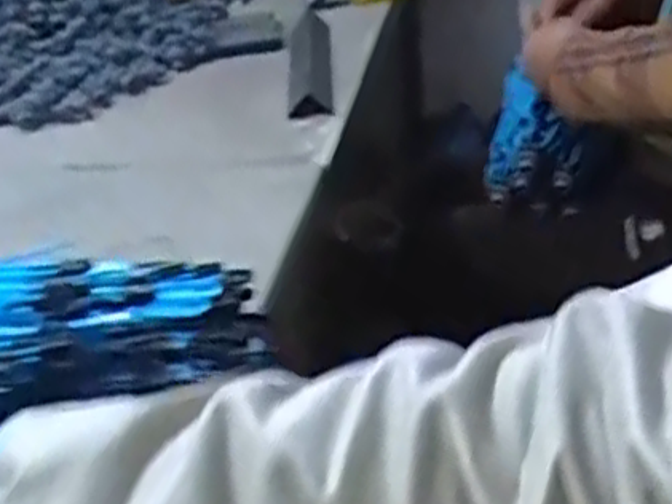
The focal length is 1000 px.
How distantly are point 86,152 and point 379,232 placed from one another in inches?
27.21

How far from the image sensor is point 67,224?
0.81 m

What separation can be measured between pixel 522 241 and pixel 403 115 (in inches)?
20.59

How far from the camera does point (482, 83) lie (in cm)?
158.1

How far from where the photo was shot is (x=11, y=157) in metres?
0.93

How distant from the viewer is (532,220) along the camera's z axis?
977mm

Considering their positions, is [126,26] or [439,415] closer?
[439,415]

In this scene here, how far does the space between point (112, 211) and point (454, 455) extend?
62.1 centimetres

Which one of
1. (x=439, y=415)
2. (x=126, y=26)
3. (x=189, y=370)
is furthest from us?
(x=126, y=26)

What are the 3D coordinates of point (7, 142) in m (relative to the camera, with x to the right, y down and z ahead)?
(-0.310, -0.103, 0.965)

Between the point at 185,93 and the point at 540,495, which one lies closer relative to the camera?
the point at 540,495

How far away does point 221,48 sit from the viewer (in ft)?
3.68

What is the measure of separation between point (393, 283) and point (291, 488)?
88.6cm

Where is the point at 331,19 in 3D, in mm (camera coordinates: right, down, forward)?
(-6, -295, 1289)

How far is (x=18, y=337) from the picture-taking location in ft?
1.55

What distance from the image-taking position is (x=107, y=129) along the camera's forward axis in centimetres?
94.4

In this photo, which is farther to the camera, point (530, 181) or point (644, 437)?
point (530, 181)

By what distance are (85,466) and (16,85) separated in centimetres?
84.1

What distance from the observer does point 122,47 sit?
1.09 meters

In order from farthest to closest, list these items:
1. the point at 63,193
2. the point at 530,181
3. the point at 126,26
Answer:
1. the point at 126,26
2. the point at 530,181
3. the point at 63,193

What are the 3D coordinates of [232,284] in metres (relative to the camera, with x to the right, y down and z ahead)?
(-0.064, 0.020, 0.622)

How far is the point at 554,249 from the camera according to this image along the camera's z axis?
3.117 ft
